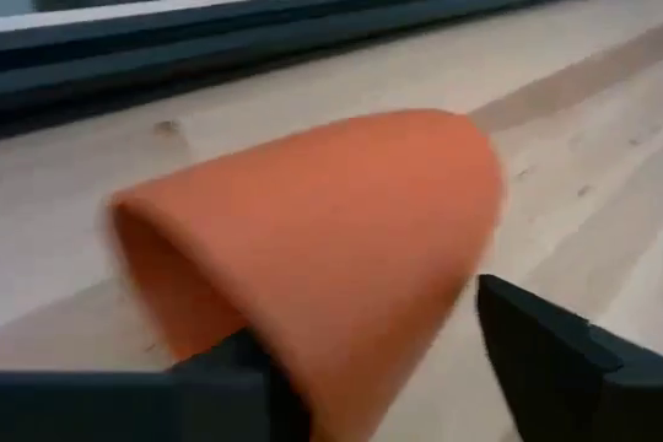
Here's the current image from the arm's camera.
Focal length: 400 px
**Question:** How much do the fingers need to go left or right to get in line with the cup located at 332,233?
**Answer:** left: 0.018 metres

